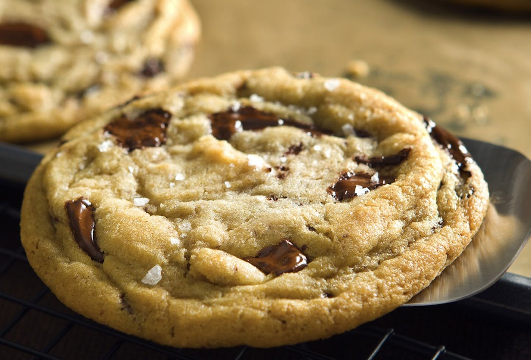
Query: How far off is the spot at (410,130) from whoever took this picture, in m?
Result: 0.190 m
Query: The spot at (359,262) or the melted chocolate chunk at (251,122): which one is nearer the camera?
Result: the spot at (359,262)
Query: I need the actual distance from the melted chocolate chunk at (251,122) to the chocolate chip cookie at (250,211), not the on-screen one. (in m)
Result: 0.030 m
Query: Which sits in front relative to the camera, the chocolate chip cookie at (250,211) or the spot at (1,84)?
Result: the chocolate chip cookie at (250,211)
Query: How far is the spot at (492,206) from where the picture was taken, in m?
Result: 0.187 m
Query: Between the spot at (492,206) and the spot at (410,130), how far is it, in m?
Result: 0.024 m
